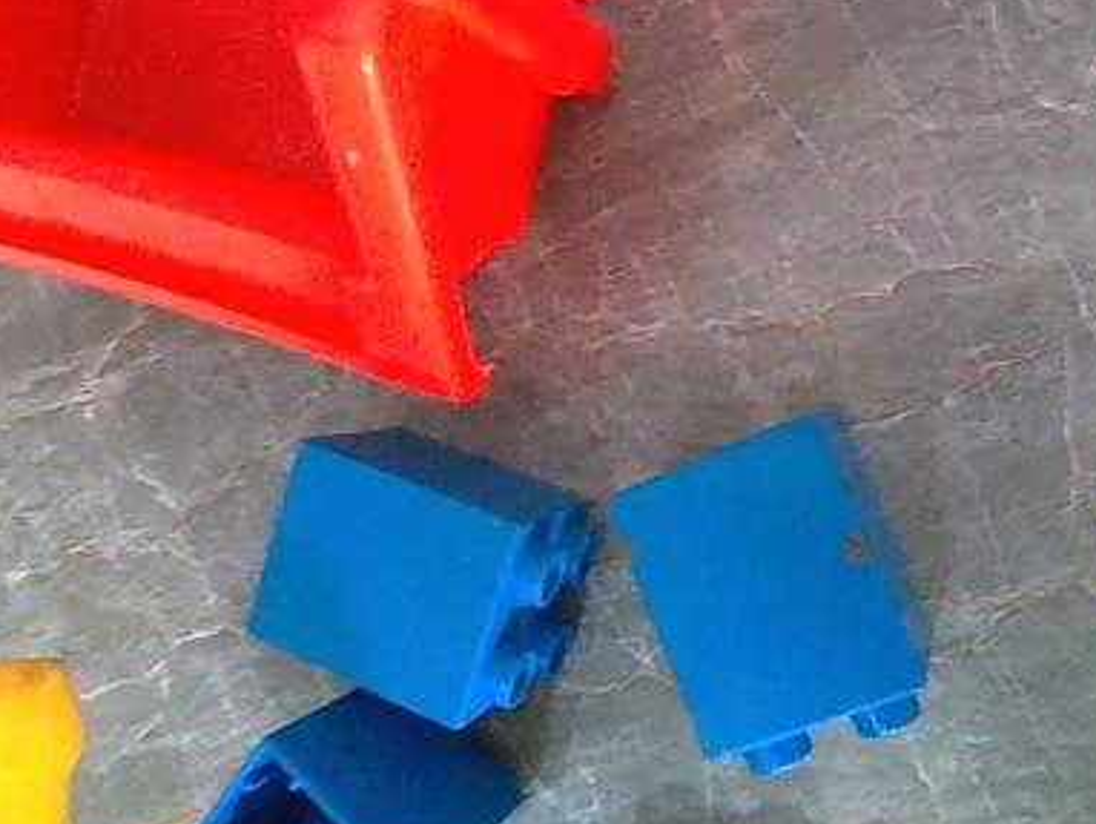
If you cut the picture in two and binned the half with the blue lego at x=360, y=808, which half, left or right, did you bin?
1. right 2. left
2
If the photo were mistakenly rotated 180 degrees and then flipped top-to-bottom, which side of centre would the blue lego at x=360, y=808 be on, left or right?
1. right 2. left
1
